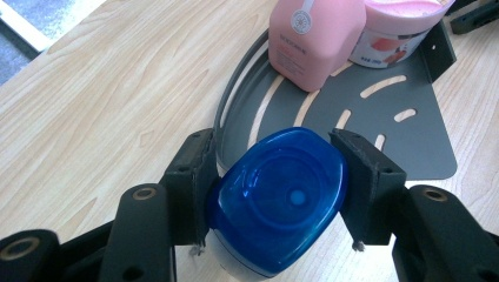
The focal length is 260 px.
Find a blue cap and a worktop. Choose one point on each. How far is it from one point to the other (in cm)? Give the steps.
Blue cap: pixel (277, 200), depth ≈ 8.2 cm
Worktop: pixel (100, 88), depth ≈ 29.1 cm
Gap in the image plane ≈ 19.6 cm
Depth gap = 29.1 - 8.2 = 20.9 cm
Distance = √(gap in the image plane² + depth gap²) = √(19.6² + 20.9²) = 28.7 cm
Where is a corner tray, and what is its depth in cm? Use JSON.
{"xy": [413, 141], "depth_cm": 24.5}
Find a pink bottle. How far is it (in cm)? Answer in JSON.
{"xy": [312, 40], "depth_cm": 20.4}
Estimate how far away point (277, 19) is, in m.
0.217
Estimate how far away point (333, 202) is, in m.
0.080
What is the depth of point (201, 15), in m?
0.323
